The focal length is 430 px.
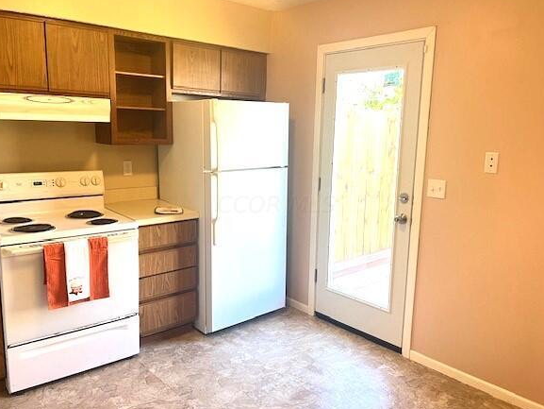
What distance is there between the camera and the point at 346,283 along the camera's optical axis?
10.7 ft

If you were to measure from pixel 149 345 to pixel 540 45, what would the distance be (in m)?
2.90

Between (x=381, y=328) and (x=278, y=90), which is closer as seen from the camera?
(x=381, y=328)

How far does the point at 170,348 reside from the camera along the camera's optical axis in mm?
2925

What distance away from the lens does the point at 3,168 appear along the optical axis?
280 cm

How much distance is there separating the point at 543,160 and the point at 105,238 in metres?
2.40

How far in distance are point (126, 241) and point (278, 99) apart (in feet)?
5.73

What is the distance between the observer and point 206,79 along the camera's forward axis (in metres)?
3.29

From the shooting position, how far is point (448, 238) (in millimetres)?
2575

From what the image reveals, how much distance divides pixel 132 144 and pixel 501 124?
2.39m

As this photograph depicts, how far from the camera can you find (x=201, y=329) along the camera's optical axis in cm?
314

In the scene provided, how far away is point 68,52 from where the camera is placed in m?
2.65

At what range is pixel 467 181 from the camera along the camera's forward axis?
2446 millimetres

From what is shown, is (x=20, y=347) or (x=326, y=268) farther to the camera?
(x=326, y=268)

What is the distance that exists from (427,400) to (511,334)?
0.59 metres

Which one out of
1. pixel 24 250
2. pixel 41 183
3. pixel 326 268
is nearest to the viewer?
pixel 24 250

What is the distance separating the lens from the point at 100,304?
2.58 m

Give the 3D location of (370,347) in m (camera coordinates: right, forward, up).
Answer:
(0.68, 2.99, -0.99)

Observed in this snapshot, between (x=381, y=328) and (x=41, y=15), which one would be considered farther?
(x=381, y=328)

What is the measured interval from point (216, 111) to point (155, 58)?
0.79m

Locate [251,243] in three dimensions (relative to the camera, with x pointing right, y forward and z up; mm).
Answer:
(-154, 3196, -287)

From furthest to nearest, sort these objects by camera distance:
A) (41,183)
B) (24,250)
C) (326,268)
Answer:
(326,268) → (41,183) → (24,250)

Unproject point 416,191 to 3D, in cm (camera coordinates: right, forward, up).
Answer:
(91, 269, 8)
